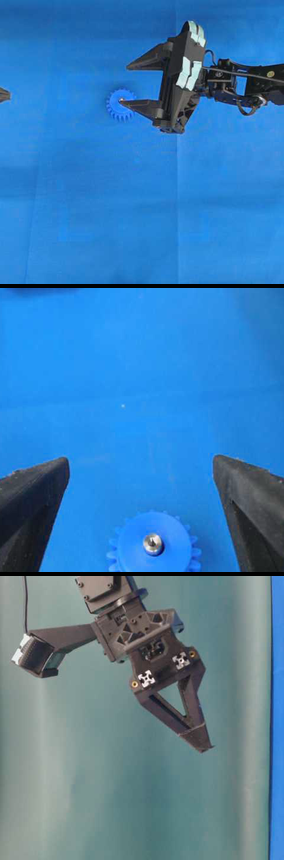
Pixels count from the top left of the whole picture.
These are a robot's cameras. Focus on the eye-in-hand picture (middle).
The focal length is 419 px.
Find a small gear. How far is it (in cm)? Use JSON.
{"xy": [153, 559], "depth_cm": 26.7}
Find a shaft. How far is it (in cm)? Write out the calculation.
Pixel: (153, 544)
Edges: (148, 534), (158, 555)
Apparent size = √((158 − 148)² + (555 − 534)²) = 23 px
True size ≈ 1.5 cm
Depth = focal length × true size / apparent size = 419 × 1.5 / 23 = 27.3 cm
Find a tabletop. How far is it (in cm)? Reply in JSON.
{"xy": [133, 371], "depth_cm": 41.4}
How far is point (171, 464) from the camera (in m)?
0.354
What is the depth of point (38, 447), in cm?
36.4
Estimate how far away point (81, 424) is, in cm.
37.8
